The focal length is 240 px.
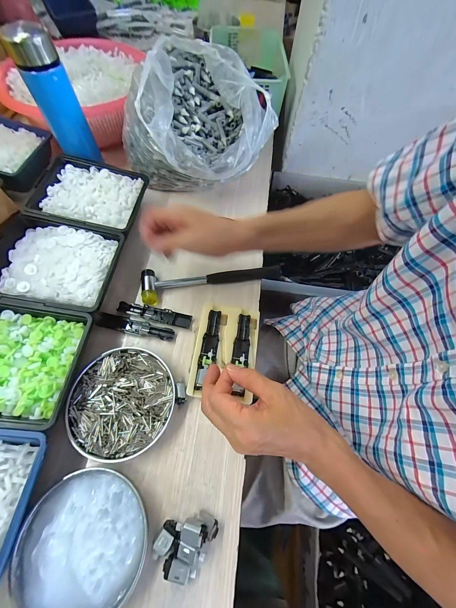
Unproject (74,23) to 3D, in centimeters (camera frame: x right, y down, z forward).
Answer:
(-50.6, -92.6, 80.2)

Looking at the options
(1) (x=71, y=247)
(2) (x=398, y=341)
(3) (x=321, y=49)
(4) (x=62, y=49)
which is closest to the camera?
(2) (x=398, y=341)

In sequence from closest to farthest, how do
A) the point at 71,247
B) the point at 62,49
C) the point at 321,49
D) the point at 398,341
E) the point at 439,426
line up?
the point at 439,426 < the point at 398,341 < the point at 71,247 < the point at 321,49 < the point at 62,49

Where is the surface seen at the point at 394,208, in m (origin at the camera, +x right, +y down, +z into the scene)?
(0.199, -0.114, 0.290)

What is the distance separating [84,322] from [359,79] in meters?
0.676

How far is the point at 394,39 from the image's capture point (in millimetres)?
425

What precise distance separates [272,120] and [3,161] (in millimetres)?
518

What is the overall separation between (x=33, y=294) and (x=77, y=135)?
323mm

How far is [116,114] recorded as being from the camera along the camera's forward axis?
50.8 cm

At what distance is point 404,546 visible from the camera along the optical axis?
210mm

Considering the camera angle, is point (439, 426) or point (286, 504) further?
point (286, 504)

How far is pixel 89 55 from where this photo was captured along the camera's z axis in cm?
59.1

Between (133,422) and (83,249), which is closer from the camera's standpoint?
(133,422)

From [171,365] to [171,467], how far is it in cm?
12.7

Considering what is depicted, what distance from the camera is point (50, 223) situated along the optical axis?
15.20 inches

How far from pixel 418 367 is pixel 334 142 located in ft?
1.877

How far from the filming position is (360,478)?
218 mm

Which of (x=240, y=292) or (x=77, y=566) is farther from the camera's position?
(x=240, y=292)

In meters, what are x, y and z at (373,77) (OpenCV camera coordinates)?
(0.285, -0.444, 0.476)

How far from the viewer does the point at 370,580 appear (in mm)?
526

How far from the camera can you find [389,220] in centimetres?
30.3

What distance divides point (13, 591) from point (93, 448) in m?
0.133

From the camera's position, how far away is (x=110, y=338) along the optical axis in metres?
0.379
